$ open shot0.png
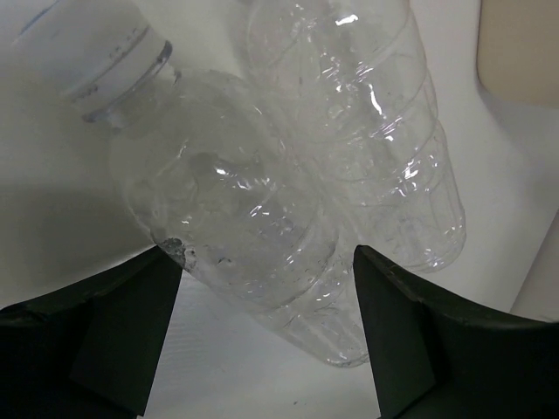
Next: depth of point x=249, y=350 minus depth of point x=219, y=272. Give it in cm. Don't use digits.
four centimetres

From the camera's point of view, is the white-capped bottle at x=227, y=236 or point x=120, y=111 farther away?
the white-capped bottle at x=227, y=236

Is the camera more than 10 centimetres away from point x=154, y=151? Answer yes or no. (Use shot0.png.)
yes

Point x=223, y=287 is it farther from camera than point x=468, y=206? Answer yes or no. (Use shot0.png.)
no

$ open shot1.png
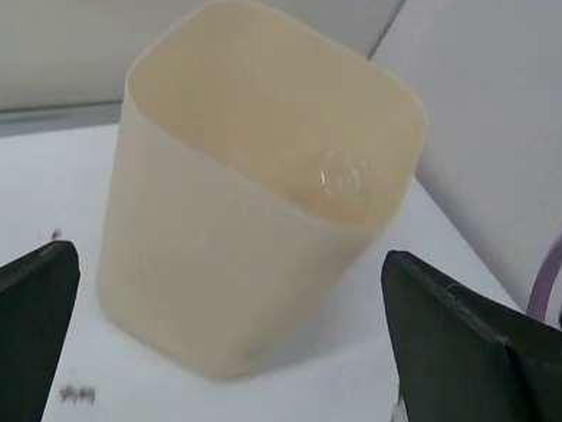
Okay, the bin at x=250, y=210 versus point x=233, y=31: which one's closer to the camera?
the bin at x=250, y=210

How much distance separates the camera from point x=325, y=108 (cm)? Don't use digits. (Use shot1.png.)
fifty-one centimetres

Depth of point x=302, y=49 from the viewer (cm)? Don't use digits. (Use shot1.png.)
forty-nine centimetres

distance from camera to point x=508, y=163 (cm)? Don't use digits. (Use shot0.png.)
thirty-seven centimetres

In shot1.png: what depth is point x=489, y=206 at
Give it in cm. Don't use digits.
eighty centimetres

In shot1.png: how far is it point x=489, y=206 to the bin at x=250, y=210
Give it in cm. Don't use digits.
fifty-four centimetres

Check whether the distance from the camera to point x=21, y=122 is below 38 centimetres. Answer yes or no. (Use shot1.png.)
no

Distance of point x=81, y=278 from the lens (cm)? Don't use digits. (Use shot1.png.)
fifty-four centimetres

